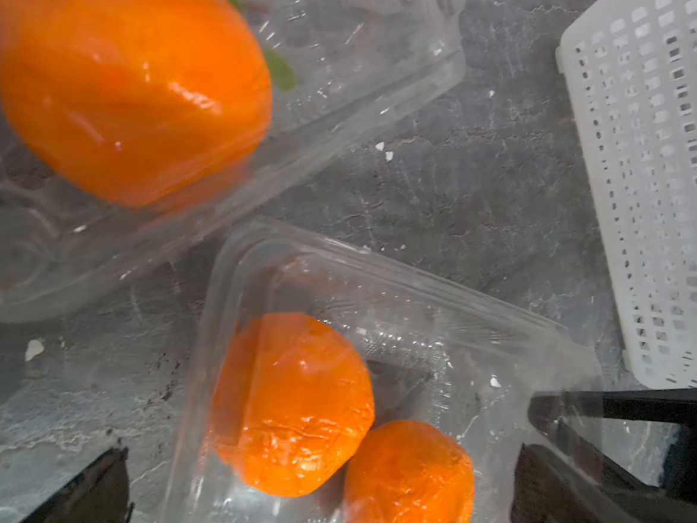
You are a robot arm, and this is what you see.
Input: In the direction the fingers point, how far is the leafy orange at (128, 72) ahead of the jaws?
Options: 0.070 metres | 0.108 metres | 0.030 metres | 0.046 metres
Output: 0.030 metres
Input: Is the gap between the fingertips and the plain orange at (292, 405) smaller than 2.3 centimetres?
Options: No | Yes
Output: No
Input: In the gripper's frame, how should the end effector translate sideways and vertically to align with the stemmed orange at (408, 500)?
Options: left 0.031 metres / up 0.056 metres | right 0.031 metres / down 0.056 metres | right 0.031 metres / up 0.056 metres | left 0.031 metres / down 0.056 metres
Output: right 0.031 metres / down 0.056 metres
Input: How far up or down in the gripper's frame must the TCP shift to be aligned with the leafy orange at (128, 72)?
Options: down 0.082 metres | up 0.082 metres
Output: up 0.082 metres
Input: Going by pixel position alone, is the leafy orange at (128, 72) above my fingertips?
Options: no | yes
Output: yes
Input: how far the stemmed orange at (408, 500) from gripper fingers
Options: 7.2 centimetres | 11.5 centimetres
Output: 7.2 centimetres
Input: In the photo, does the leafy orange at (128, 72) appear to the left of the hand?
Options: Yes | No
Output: Yes
